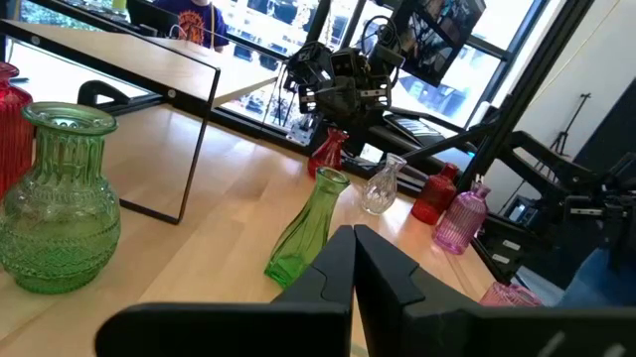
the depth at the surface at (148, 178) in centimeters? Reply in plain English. Approximately 42 centimeters.
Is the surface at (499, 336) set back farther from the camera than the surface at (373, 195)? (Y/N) N
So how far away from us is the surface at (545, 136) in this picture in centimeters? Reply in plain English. It's about 334 centimeters away.
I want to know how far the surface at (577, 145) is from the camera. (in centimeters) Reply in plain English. About 333 centimeters.
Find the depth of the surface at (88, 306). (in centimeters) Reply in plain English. I'd estimate 23 centimeters.
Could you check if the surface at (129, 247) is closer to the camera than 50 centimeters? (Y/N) Y
